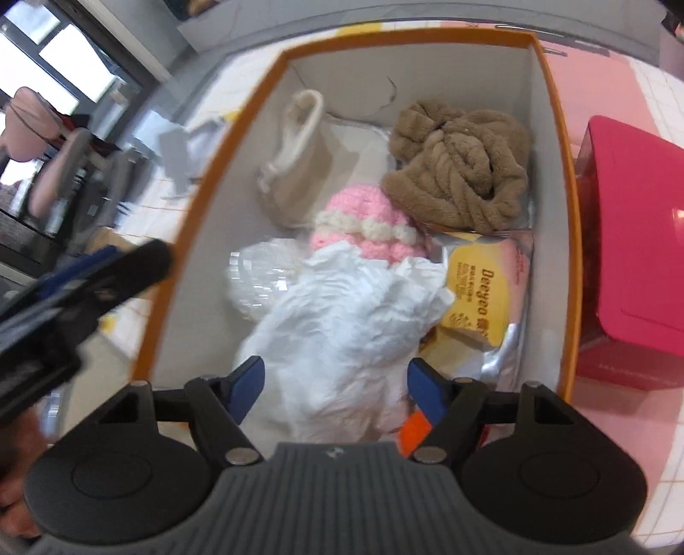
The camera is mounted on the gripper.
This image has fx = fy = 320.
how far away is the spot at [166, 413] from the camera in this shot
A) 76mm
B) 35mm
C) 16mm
A
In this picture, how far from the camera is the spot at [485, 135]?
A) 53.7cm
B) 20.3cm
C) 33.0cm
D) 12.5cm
B
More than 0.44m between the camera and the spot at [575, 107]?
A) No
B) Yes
A
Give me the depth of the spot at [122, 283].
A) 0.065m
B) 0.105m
B
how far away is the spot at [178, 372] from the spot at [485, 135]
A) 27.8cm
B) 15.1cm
A
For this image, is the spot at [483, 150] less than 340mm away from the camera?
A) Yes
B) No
A
